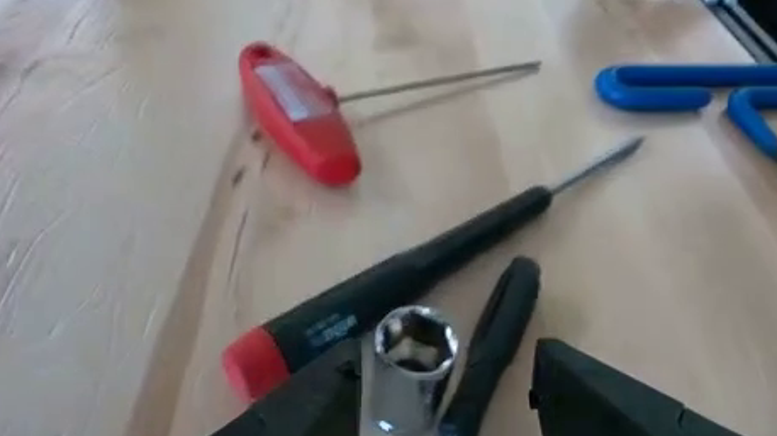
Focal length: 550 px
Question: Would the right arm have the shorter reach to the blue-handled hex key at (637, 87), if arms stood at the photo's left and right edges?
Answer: yes

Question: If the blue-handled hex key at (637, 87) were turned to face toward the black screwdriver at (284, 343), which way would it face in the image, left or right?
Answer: left

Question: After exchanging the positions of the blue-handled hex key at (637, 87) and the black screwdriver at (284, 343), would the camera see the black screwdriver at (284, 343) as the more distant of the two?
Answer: yes

